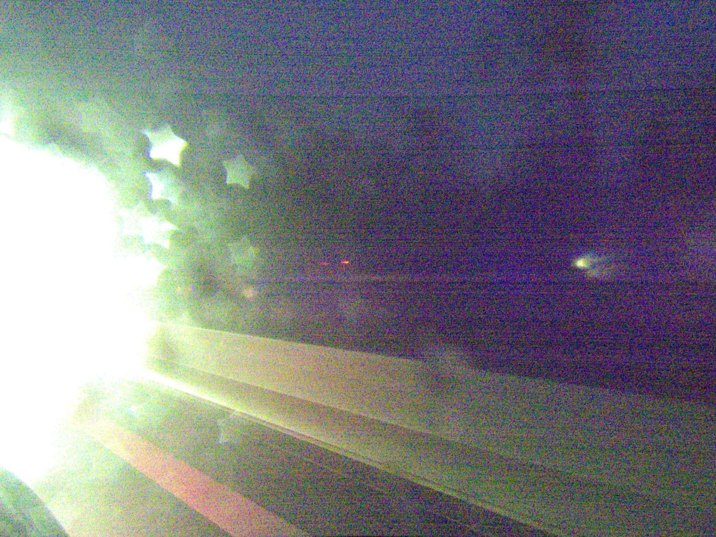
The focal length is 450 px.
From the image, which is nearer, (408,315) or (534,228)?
(408,315)

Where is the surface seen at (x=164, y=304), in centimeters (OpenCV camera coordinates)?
(-336, 62, 784)

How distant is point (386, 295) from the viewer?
17.3ft

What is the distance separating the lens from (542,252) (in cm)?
3321

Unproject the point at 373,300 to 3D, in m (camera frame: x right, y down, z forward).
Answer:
(0.18, 0.37, 5.37)

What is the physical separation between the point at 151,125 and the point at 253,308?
201 inches

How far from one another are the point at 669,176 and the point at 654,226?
2943mm

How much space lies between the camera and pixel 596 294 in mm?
3712

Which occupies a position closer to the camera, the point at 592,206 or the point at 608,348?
the point at 608,348

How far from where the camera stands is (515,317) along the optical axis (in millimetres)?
3817

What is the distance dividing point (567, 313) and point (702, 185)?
1111 inches

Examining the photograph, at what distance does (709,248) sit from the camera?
23973mm

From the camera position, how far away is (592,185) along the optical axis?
30.9 metres

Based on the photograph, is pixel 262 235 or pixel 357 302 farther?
pixel 357 302

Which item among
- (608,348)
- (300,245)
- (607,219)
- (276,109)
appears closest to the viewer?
(276,109)

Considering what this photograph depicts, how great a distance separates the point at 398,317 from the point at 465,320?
2.27ft

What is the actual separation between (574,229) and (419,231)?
12.7m

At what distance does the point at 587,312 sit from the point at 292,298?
3812 millimetres

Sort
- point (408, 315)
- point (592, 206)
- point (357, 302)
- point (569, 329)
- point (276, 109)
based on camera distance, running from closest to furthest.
point (276, 109) < point (569, 329) < point (408, 315) < point (357, 302) < point (592, 206)

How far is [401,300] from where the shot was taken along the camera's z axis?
5.00 metres

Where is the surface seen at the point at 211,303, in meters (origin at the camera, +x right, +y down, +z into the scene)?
(-2.41, 0.56, 7.45)

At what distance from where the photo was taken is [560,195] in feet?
107

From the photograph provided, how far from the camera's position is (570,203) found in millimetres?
32541
